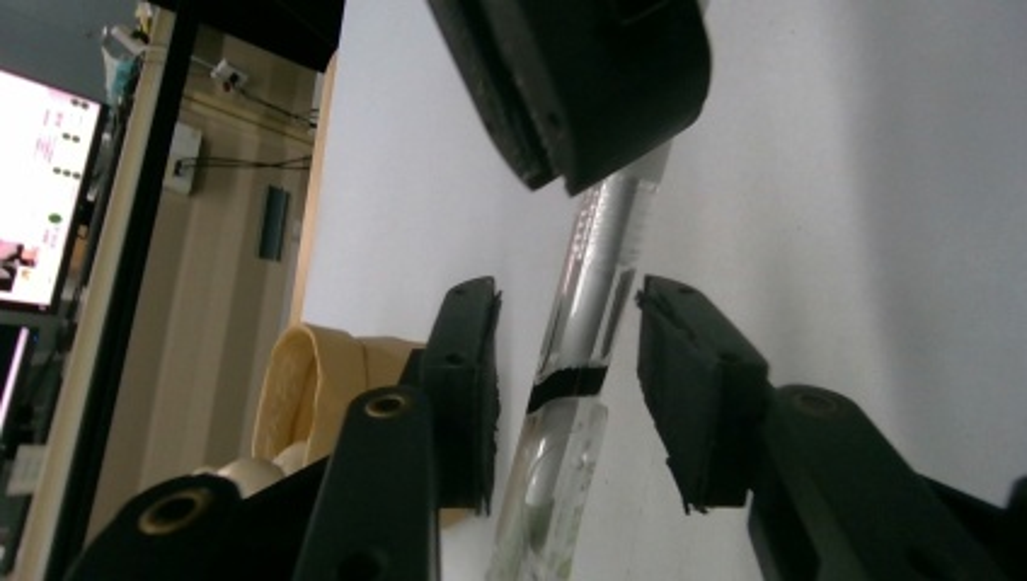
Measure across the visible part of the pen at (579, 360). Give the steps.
Physical size: about 1.2 cm
Edges: (540, 351), (606, 367)
Apparent size = sqrt((606 - 540)^2 + (367 - 351)^2) = 68 px
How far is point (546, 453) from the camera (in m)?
0.088
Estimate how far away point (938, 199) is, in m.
0.122
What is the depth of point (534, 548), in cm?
8.8
